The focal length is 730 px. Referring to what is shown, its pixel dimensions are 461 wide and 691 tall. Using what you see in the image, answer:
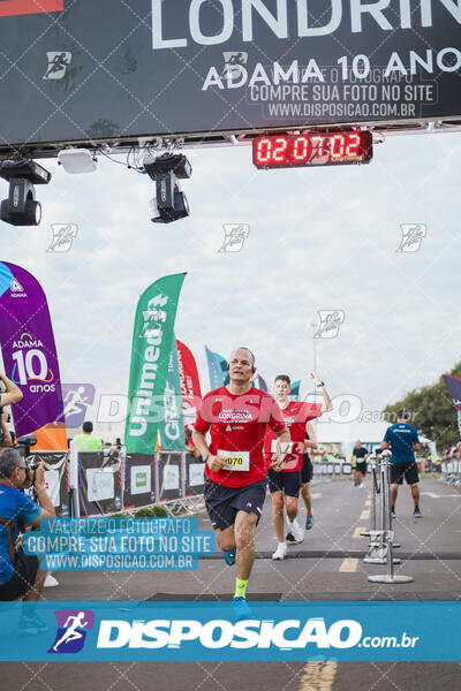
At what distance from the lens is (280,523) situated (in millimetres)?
8992

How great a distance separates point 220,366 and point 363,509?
270 inches

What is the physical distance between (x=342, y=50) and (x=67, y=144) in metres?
3.92

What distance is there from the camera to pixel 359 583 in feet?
23.1

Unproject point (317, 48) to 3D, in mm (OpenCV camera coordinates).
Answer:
(1124, -3833, 9430)

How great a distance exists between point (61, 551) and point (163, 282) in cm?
613

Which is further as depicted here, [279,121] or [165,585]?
[279,121]

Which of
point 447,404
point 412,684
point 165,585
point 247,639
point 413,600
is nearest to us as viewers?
point 412,684

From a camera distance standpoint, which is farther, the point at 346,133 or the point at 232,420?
the point at 346,133

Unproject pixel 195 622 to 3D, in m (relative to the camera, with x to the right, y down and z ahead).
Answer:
(-0.26, 2.05, 5.39)

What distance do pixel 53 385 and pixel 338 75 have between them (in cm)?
584

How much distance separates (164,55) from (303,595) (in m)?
7.26

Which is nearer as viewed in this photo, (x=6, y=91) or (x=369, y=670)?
(x=369, y=670)

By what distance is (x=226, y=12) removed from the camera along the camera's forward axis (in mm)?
9688

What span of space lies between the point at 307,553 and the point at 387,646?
4655 millimetres

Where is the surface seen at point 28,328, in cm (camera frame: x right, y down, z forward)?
(-304, -25, 1096)

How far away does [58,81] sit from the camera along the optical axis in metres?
10.2

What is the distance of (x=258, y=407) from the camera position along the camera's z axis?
6.21 meters

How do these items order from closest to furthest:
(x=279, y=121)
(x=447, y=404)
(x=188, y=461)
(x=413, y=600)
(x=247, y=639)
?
(x=247, y=639)
(x=413, y=600)
(x=279, y=121)
(x=188, y=461)
(x=447, y=404)

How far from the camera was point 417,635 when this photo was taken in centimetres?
500

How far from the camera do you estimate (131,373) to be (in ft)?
41.9

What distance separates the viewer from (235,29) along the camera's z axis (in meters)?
9.65

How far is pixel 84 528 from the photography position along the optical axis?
9766mm
